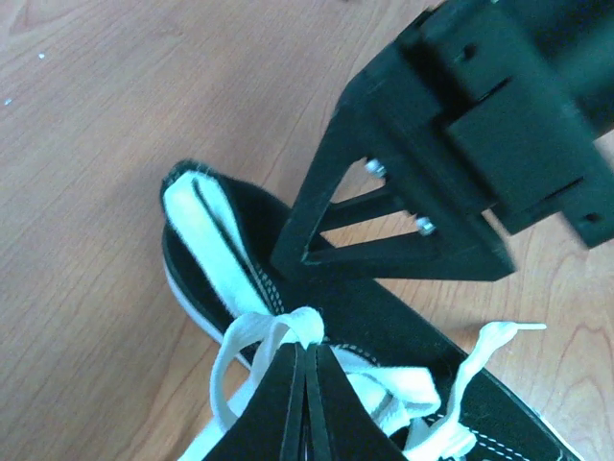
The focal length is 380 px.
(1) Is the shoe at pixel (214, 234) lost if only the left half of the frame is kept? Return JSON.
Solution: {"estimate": "no"}
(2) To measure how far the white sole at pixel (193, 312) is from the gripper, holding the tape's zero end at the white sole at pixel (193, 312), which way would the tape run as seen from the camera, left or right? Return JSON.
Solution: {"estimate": "right"}
